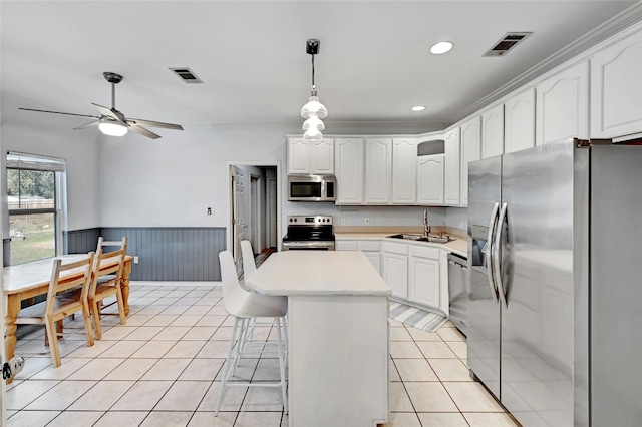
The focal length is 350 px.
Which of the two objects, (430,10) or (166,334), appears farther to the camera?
(166,334)

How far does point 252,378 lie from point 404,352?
4.31 feet

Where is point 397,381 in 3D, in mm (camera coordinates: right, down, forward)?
(566, 1240, 2564)

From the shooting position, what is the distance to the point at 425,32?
95.8 inches

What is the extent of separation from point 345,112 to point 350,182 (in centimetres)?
92

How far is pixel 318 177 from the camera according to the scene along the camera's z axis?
4.71 meters

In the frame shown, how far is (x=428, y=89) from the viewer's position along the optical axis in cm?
360

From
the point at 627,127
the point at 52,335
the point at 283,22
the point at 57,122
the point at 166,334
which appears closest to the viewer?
the point at 627,127

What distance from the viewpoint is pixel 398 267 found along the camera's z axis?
4.23 m

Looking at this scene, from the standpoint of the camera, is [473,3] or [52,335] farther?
[52,335]

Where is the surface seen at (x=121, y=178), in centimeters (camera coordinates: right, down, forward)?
(-300, -52, 524)

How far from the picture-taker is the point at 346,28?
93.5 inches

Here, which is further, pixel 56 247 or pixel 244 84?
pixel 56 247

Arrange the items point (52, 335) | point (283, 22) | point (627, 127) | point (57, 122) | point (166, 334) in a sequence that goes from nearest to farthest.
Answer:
point (627, 127)
point (283, 22)
point (52, 335)
point (166, 334)
point (57, 122)

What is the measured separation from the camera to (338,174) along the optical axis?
4.72 m

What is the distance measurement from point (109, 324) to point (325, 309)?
9.45 ft

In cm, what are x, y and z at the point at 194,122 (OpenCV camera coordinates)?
(-185, -132, 506)

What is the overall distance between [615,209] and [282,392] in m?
2.13

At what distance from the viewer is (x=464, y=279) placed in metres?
3.14

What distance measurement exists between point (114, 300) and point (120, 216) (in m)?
1.36

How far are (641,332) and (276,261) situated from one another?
220 centimetres

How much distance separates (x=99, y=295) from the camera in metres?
3.33

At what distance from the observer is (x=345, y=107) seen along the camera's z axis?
4219 mm
